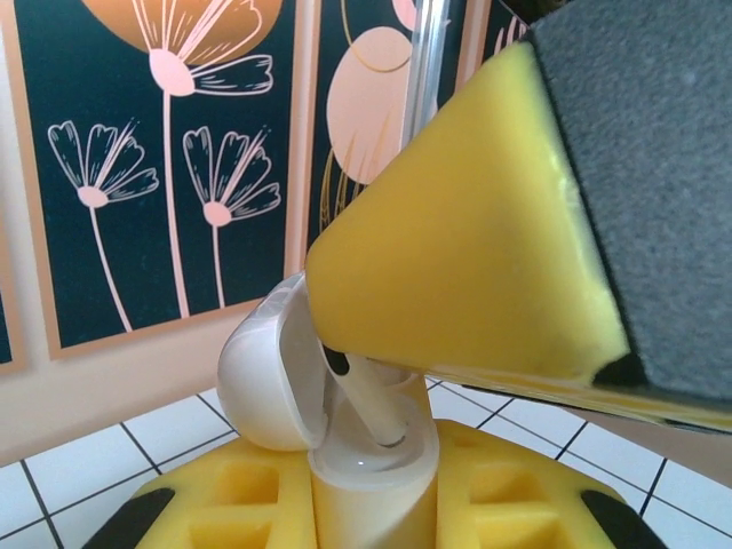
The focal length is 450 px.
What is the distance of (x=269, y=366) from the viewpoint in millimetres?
63

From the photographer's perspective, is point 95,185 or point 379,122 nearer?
point 95,185

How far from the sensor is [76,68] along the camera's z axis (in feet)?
1.42

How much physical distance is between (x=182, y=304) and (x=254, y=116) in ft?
0.87

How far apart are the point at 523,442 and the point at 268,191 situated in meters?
0.48

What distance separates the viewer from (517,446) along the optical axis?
7.6 cm

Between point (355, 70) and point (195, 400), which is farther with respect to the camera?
point (355, 70)

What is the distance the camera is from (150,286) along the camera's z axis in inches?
21.63

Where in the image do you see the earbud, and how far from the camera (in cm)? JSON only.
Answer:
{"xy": [372, 402], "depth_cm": 6.8}

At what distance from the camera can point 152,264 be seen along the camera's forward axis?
0.54 metres

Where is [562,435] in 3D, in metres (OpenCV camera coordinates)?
(0.272, 0.217, 0.616)

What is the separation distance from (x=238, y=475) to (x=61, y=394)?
0.55 meters

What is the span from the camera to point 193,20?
19.71 inches

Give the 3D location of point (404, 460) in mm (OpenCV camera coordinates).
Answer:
(6, 29, 71)

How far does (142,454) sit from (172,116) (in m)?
0.39

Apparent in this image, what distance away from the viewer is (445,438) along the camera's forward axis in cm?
8.0

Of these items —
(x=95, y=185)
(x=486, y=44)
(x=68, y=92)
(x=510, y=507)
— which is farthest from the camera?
(x=486, y=44)

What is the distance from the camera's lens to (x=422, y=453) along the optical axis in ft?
0.23
